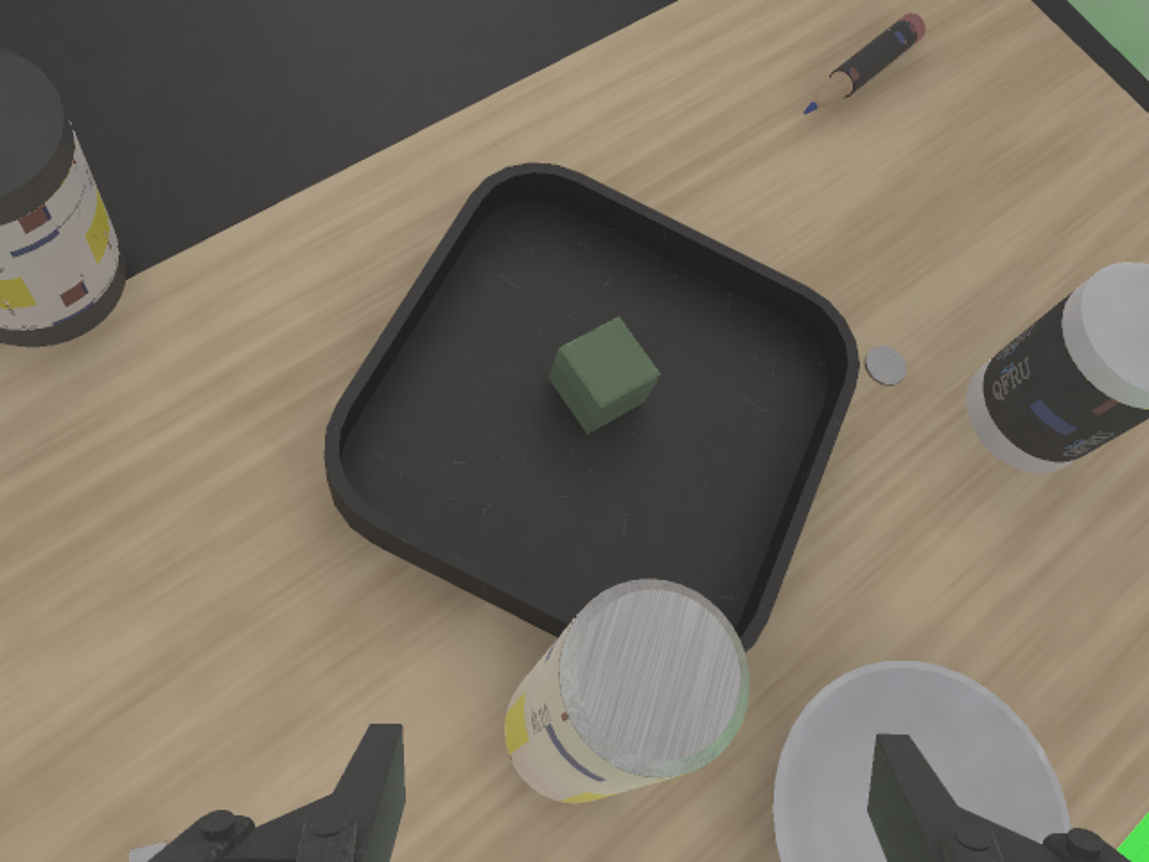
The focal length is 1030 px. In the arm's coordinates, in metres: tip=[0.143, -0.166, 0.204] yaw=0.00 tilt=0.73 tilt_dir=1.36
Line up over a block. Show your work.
Block: pixel (604, 374)
Going straight down, the gripper lands at: (490, 821)
Error right in the picture ≈ 0.035 m
Error up in the picture ≈ 0.170 m
Picture right, in the arm's axes = (cos(yaw), sin(yaw)) = (cos(0.00), sin(0.00)) = (1.000, 0.000)
Picture up, in the arm's axes = (-sin(yaw), cos(yaw)) = (0.000, 1.000)
Move = error right · picture right + error up · picture up = 0.035 · (1.000, 0.000) + 0.170 · (0.000, 1.000) = (0.035, 0.170) m
Target = tip + move = (0.143, -0.166) + (0.035, 0.170) = (0.178, 0.004) m
Distance to move = √(0.035² + 0.170²) = 0.174 m
Already lined up (within 0.02 m)? 0.174 ≥ 0.02, so no
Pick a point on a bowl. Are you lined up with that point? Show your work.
Bowl: pixel (945, 731)
Going straight down, the gripper lands at: (490, 821)
Error right in the picture ≈ 0.181 m
Error up in the picture ≈ 0.037 m
Picture right, in the arm's axes = (cos(yaw), sin(yaw)) = (cos(0.00), sin(0.00)) = (1.000, 0.000)
Picture up, in the arm's axes = (-sin(yaw), cos(yaw)) = (0.000, 1.000)
Move = error right · picture right + error up · picture up = 0.181 · (1.000, 0.000) + 0.037 · (0.000, 1.000) = (0.181, 0.037) m
Target = tip + move = (0.143, -0.166) + (0.181, 0.037) = (0.324, -0.129) m
Distance to move = √(0.181² + 0.037²) = 0.185 m
Lined up (within 0.02 m)? 0.185 ≥ 0.02, so no
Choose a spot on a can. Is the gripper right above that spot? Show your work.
Can: pixel (629, 694)
Going straight down, the gripper lands at: (490, 821)
Error right in the picture ≈ 0.022 m
Error up in the picture ≈ 0.027 m
Picture right, in the arm's axes = (cos(yaw), sin(yaw)) = (cos(0.00), sin(0.00)) = (1.000, 0.000)
Picture up, in the arm's axes = (-sin(yaw), cos(yaw)) = (0.000, 1.000)
Move = error right · picture right + error up · picture up = 0.022 · (1.000, 0.000) + 0.027 · (0.000, 1.000) = (0.022, 0.027) m
Target = tip + move = (0.143, -0.166) + (0.022, 0.027) = (0.165, -0.139) m
Distance to move = √(0.022² + 0.027²) = 0.035 m
Lined up (within 0.02 m)? 0.035 ≥ 0.02, so no
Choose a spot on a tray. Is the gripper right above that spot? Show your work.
Tray: pixel (622, 487)
Going straight down, the gripper lands at: (490, 821)
Error right in the picture ≈ 0.050 m
Error up in the picture ≈ 0.133 m
Picture right, in the arm's axes = (cos(yaw), sin(yaw)) = (cos(0.00), sin(0.00)) = (1.000, 0.000)
Picture up, in the arm's axes = (-sin(yaw), cos(yaw)) = (0.000, 1.000)
Move = error right · picture right + error up · picture up = 0.050 · (1.000, 0.000) + 0.133 · (0.000, 1.000) = (0.050, 0.133) m
Target = tip + move = (0.143, -0.166) + (0.050, 0.133) = (0.193, -0.033) m
Distance to move = √(0.050² + 0.133²) = 0.142 m
Lined up (within 0.02 m)? 0.142 ≥ 0.02, so no
